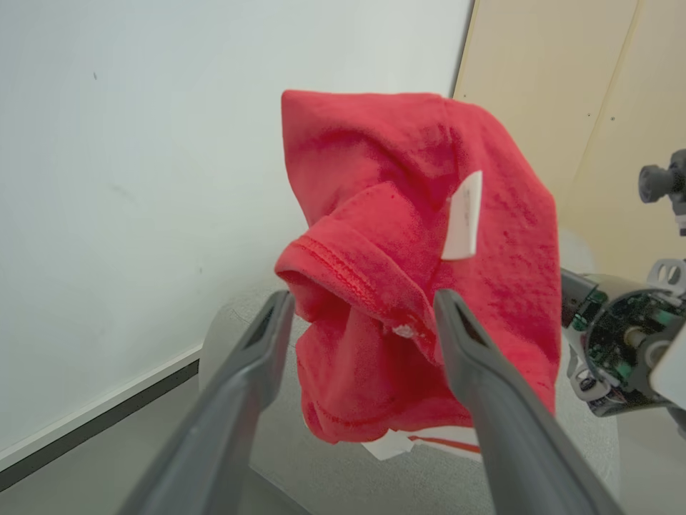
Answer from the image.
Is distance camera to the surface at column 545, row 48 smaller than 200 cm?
Yes.
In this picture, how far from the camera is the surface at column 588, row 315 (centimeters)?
16 cm.
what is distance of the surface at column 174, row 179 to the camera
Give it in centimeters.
62 cm.
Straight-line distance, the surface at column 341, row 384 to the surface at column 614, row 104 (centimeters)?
162 cm.
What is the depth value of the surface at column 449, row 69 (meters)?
1.53 m.
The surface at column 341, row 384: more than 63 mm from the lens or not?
Yes.
